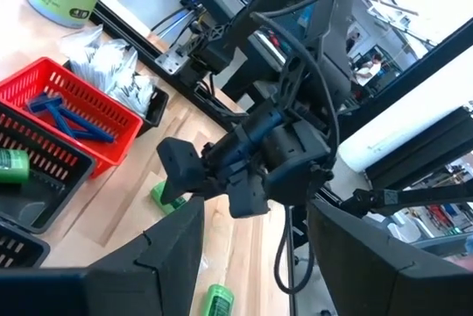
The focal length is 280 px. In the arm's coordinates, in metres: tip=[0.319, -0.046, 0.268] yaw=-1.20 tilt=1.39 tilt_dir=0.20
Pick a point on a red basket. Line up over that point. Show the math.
Red basket: at (45, 77)
Where the gripper would land: below the image
Error right in the image: about -0.169 m
Error up in the image: about 0.306 m
Image right, in the arm's axes = (cos(yaw), sin(yaw)) = (cos(-1.20), sin(-1.20)) = (0.362, -0.932)
Image up, in the arm's axes = (-sin(yaw), cos(yaw)) = (0.932, 0.362)
Move = error right * image right + error up * image up = -0.169 * (0.362, -0.932) + 0.306 * (0.932, 0.362) = (0.224, 0.268) m
New position = tip + move = (0.319, -0.046) + (0.224, 0.268) = (0.543, 0.222) m
Length of the move = sqrt(0.224^2 + 0.268^2) = 0.349 m
Lined up before the move (within 0.02 m)? 0.349 >= 0.02, so no
